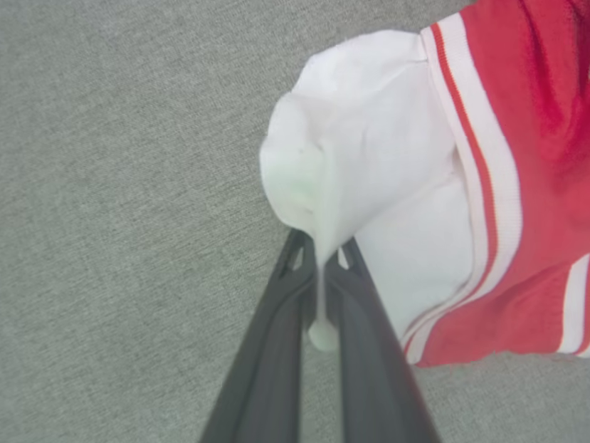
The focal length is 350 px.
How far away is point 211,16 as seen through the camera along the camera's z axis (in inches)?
6.55

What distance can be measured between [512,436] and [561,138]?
0.455ft

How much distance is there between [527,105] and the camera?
0.131m

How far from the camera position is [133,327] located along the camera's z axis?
0.539 ft

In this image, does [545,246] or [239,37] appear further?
[239,37]

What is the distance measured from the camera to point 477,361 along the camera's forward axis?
15.3 cm

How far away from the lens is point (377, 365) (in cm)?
6.3

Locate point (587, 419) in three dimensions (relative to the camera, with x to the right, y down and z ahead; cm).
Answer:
(14.1, 9.7, 15.4)

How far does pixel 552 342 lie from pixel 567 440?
0.206 feet

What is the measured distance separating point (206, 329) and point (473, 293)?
0.114m

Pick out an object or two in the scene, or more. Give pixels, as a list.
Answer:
- fabric (371,167)

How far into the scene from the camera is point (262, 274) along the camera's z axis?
0.520ft

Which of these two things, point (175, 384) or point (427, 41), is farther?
point (175, 384)

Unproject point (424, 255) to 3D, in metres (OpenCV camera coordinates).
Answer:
(0.047, 0.012, 0.124)

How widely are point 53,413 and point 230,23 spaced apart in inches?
7.79

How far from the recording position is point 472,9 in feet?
0.464

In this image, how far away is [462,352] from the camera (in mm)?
146

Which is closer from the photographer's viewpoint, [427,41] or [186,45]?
[427,41]
